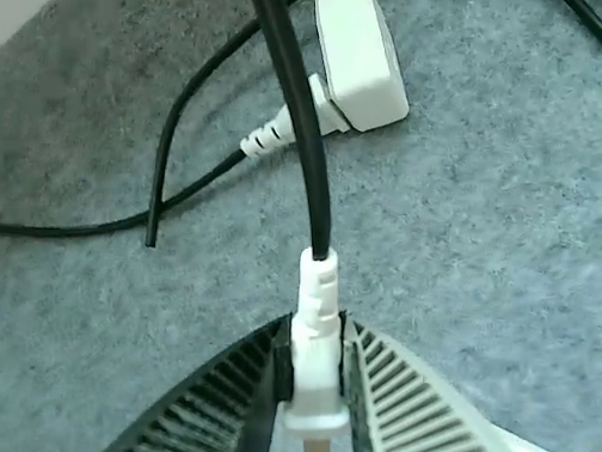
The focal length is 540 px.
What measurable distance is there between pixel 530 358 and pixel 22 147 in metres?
0.225

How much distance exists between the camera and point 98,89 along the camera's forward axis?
0.792 feet

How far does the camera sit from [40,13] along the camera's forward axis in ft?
0.860

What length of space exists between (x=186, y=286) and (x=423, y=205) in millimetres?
94

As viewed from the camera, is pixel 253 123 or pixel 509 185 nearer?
pixel 509 185

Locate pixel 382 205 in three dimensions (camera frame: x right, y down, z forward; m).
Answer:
(0.029, -0.007, 0.191)

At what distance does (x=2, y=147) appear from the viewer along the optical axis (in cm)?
25.1

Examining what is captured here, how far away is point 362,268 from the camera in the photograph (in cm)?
18.8

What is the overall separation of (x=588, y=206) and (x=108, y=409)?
0.186 metres

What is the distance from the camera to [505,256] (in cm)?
17.4

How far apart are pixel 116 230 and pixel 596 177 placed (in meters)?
0.179

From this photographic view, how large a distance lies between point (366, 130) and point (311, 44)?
0.044 meters

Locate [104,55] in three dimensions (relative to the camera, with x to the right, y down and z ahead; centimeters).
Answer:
(-8.6, -7.4, 24.4)

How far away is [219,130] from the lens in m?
0.219

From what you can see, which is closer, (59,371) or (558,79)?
(558,79)

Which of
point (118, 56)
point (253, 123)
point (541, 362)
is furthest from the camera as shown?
point (118, 56)

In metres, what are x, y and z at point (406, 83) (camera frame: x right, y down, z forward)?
(0.039, -0.052, 0.199)

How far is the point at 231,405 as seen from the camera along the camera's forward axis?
101 millimetres

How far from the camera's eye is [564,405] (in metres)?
0.160

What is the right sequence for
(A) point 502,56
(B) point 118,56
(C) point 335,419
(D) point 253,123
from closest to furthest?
(C) point 335,419, (A) point 502,56, (D) point 253,123, (B) point 118,56

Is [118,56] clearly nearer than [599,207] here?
No

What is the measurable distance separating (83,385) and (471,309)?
0.490 ft

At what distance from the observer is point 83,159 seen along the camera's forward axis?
236 millimetres
